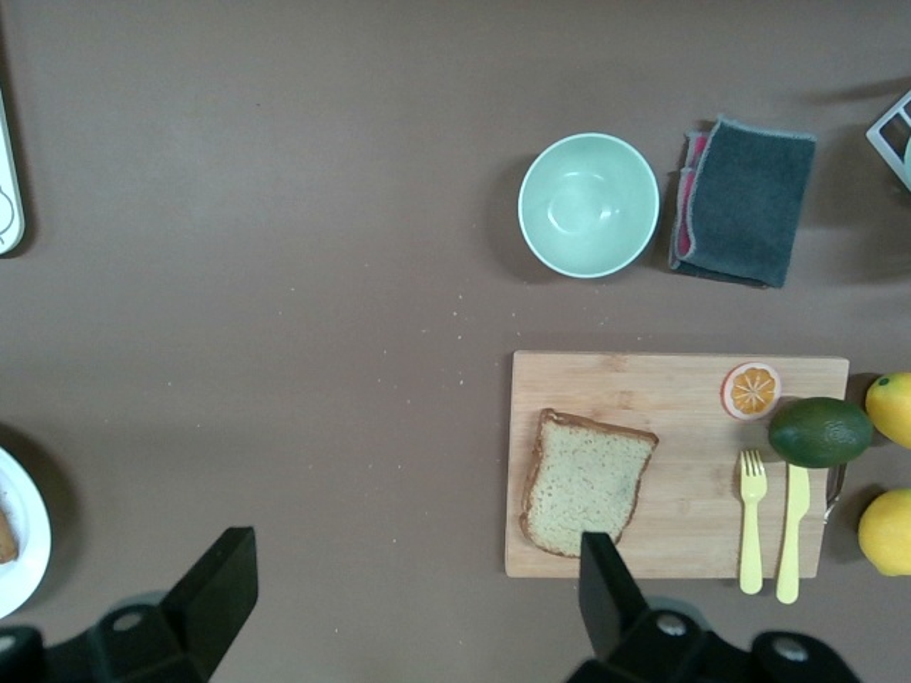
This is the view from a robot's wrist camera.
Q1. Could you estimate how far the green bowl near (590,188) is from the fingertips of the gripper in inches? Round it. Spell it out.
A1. Sixteen inches.

